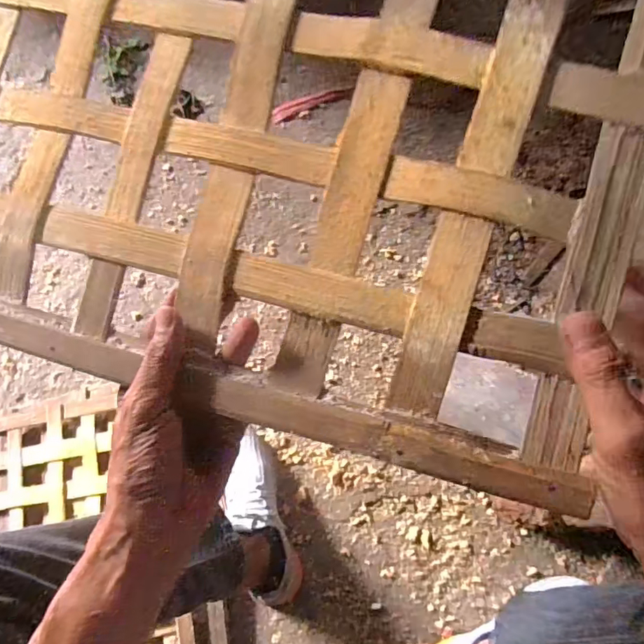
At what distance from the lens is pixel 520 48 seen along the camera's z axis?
30.8 centimetres

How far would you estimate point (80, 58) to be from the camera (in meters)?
0.368

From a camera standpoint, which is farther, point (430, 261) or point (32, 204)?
point (32, 204)

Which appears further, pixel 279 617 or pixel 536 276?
pixel 279 617

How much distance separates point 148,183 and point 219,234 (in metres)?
0.064

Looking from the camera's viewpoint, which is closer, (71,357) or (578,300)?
(578,300)

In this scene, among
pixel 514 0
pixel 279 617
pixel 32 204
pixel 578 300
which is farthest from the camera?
pixel 279 617

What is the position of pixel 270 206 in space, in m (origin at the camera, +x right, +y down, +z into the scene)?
(-0.033, -0.068, 0.319)

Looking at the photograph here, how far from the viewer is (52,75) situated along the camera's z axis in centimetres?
36.9

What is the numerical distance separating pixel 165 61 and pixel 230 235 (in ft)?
0.431

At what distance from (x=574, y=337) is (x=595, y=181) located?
0.092 meters

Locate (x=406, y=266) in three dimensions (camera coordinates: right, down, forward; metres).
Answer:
(0.048, -0.029, 0.296)

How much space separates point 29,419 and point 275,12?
748 millimetres

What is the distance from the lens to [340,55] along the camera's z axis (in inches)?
12.89

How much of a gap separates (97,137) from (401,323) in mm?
243

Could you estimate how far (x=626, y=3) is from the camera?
303mm

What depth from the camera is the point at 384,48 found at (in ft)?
1.058

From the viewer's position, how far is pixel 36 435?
2.611 ft

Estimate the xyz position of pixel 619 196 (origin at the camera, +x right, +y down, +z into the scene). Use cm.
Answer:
(15.9, -6.4, 28.6)

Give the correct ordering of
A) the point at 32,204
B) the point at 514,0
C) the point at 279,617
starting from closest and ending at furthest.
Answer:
the point at 514,0 → the point at 32,204 → the point at 279,617

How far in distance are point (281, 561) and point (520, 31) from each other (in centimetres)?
65.9

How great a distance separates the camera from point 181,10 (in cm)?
36.1

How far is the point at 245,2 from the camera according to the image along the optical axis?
0.349 metres
